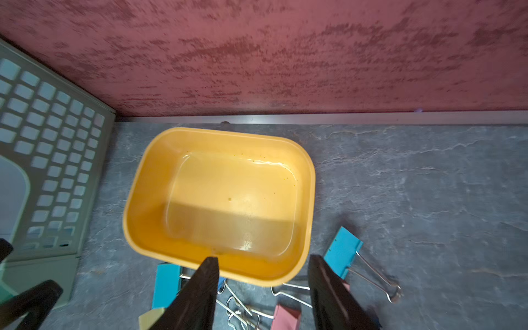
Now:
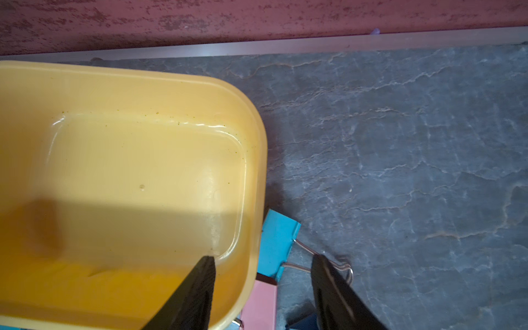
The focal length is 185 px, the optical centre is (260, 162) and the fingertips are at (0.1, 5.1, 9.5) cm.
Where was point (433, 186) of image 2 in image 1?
[475, 230]
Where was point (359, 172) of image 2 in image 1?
[409, 213]
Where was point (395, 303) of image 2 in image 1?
[446, 322]
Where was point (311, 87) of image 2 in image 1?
[370, 148]
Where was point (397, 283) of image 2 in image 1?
[446, 305]
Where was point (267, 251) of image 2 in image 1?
[336, 256]
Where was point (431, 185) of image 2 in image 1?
[473, 229]
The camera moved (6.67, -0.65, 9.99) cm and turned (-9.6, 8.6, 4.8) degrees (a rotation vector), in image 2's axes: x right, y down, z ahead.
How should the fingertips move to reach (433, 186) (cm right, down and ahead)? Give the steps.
Same point in image 1: (475, 230)
Lens distortion: small
Corrected for the turn = (475, 230) rotated by (9.6, -8.6, -4.8) degrees = (416, 176)
Parallax in x = 416 - 433 = -17 px
Pixels from centre = 416 - 260 = 156 px
Depth = (focal length × move right - pixels from centre × move ahead) / parallax = (185 × 6.67 - 156 × 9.99) / (-17) = (1233.95 - 1558.44) / (-17) = -324.49 / (-17) = 19.1 cm
Right of the camera ≈ 17.9 cm
Down from the camera ≈ 2.3 cm
Offset = (right, down, depth) - fingertips = (17.9, 2.3, 19.1) - (0.1, 5.1, 9.5) = (17.8, -2.8, 9.6) cm
Between the fingers? no
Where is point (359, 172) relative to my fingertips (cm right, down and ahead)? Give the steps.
Same point in image 1: (409, 213)
Lens distortion: small
Corrected for the turn = (409, 213) rotated by (9.6, -8.6, -4.8) degrees = (367, 168)
Parallax in x = 367 - 359 = 8 px, too small to triangulate
Estimated depth ≈ 19.0 cm
Right of the camera = (x - centre x) × depth / focal length = (359 - 260) × 19.0 / 185 = 10.2 cm
Down from the camera = (y - centre y) × depth / focal length = (172 - 162) × 19.0 / 185 = 1.0 cm
Offset = (right, down, depth) - fingertips = (10.2, 1.0, 19.0) - (0.1, 5.1, 9.5) = (10.1, -4.1, 9.5) cm
Between the fingers? no
